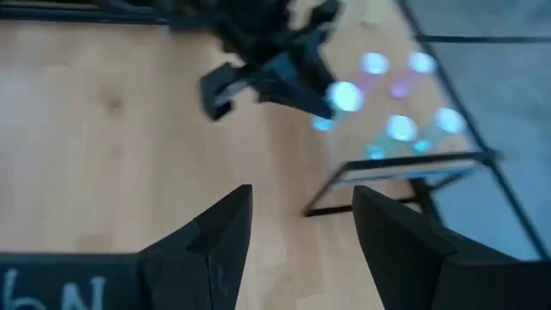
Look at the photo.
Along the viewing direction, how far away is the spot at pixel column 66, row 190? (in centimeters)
Maybe 39.7 centimeters.
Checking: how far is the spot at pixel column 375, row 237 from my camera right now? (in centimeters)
It's 8.6 centimeters away.
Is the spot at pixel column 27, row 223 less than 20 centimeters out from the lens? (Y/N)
N
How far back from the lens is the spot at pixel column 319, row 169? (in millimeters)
It's about 482 millimeters away.
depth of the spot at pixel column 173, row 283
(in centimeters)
Roughly 4.5 centimeters from the viewpoint.
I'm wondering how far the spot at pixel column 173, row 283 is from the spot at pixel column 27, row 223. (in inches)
approx 18.1 inches
